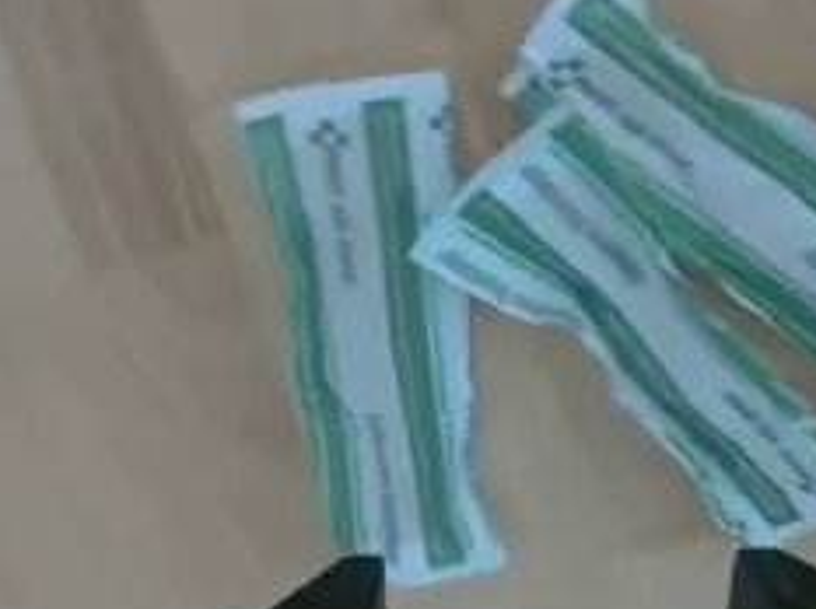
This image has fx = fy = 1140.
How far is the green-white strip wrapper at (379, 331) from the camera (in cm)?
20.4
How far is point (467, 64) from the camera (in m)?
0.179
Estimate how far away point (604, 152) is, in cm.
17.8
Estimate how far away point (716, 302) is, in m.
0.186
